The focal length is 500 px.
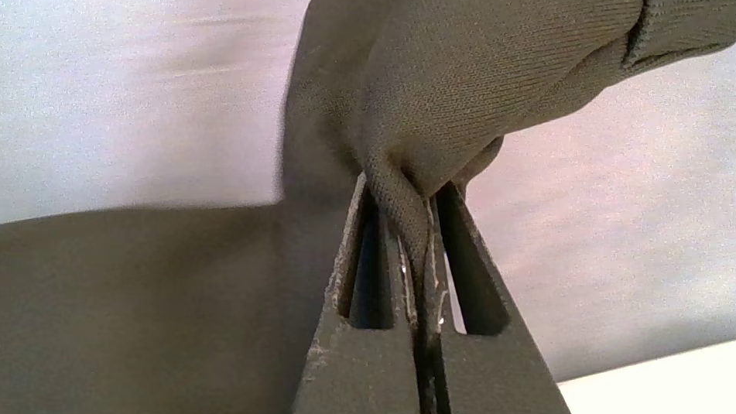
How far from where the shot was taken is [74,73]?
0.212 metres

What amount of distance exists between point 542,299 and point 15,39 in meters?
0.258

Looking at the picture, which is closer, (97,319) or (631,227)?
(97,319)

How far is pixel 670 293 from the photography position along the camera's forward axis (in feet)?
0.730

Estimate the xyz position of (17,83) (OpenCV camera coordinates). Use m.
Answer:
(-0.151, -0.053, 0.207)

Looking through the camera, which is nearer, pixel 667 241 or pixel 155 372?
pixel 155 372

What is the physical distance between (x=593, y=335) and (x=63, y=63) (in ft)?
0.849

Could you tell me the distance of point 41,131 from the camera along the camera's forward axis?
202mm

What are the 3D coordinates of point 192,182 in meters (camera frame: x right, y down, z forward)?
(-0.072, -0.010, 0.200)

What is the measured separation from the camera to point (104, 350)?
16.5 centimetres

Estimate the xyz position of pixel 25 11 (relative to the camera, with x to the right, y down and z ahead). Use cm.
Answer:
(-15.7, -8.9, 22.0)

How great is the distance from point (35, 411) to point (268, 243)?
90 mm

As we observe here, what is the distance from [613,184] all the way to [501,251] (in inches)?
2.54

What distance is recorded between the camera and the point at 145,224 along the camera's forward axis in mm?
185

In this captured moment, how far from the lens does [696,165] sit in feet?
0.785

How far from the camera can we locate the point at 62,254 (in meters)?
0.175

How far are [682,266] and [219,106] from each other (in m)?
0.221

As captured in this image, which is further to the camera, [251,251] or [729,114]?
[729,114]

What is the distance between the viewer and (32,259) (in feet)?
0.564

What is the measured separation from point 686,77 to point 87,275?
284 millimetres

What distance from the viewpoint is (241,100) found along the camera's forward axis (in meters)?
0.218
